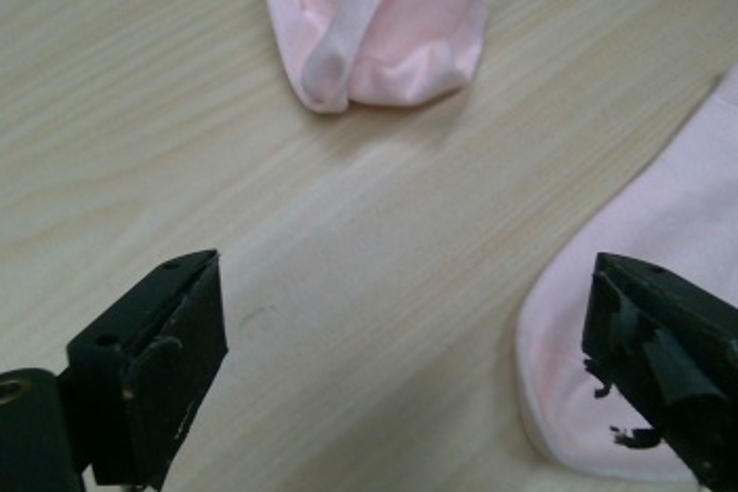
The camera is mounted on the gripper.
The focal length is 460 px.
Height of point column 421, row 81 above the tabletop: 0.018 m.
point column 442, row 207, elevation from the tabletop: 0.000 m.
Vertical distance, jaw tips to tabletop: 0.034 m.
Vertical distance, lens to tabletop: 0.141 m.
